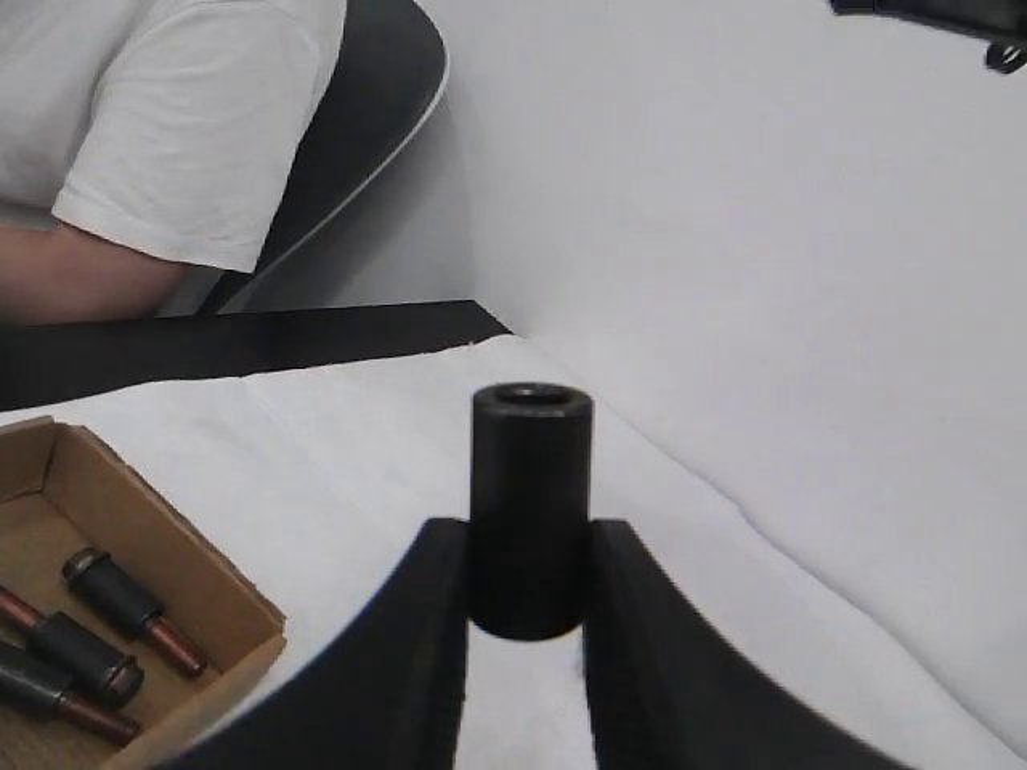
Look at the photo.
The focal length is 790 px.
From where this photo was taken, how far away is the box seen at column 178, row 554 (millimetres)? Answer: 349 millimetres
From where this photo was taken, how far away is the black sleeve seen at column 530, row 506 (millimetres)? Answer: 107 millimetres
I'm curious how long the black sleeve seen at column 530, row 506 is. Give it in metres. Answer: 0.036 metres
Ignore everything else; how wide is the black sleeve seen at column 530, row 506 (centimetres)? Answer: 1.6 centimetres
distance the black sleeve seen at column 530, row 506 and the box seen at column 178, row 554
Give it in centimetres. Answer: 29.3 centimetres
